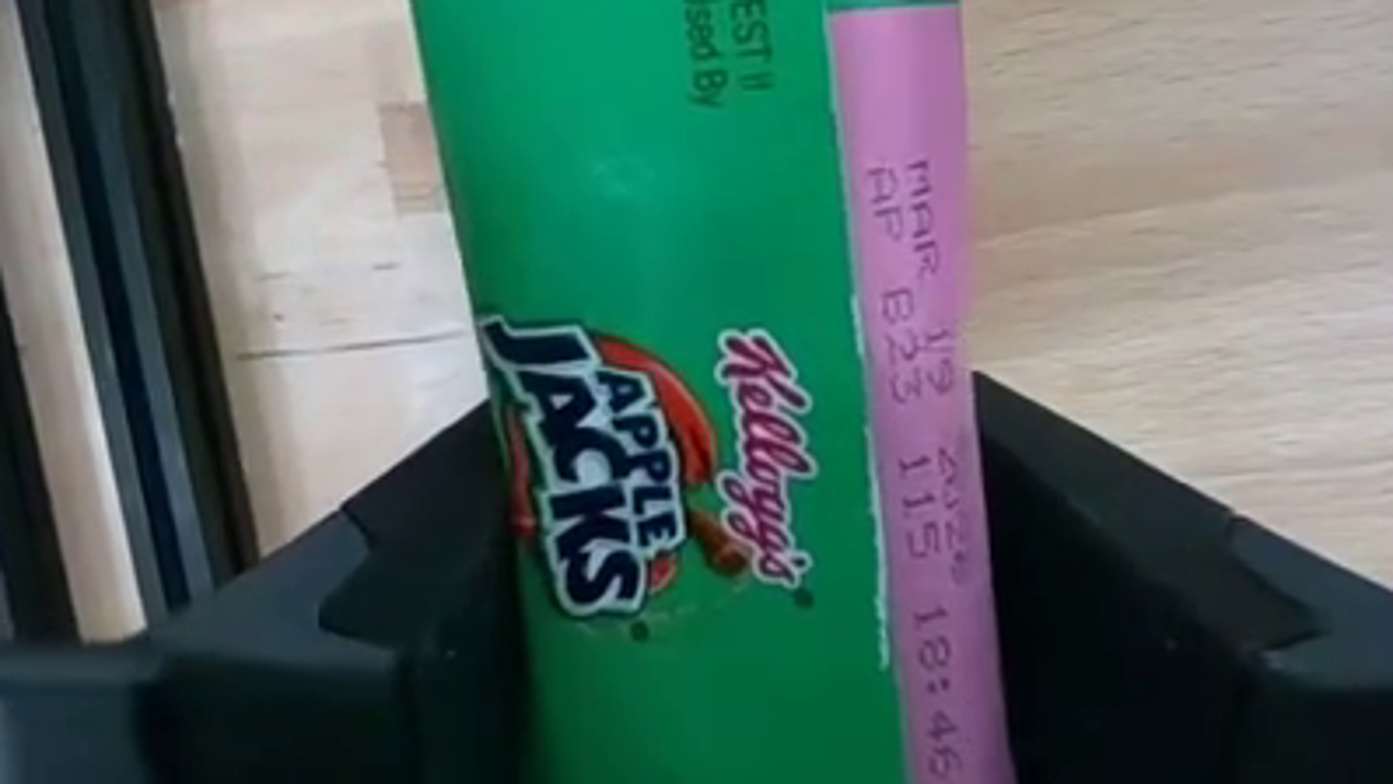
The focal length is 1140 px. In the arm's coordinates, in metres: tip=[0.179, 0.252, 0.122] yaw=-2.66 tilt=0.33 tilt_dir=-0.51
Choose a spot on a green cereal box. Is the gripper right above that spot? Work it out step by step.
Green cereal box: at (691, 288)
Spot straight below the gripper: (766, 425)
Gap right in the picture ~ -0.001 m
Gap up in the picture ~ 0.017 m
Picture right, in the arm's axes = (cos(yaw), sin(yaw)) = (cos(-2.66), sin(-2.66)) = (-0.886, -0.463)
Picture up, in the arm's axes = (-sin(yaw), cos(yaw)) = (0.463, -0.886)
Move = gap right * picture right + gap up * picture up = -0.001 * (-0.886, -0.463) + 0.017 * (0.463, -0.886) = (0.009, -0.015) m
Goal = tip + move = (0.179, 0.252) + (0.009, -0.015) = (0.188, 0.237) m
Length of the move = sqrt(0.009**2 + (-0.015)**2) = 0.017 m
Lined up (within 0.02 m)? 0.017 < 0.02, so yes
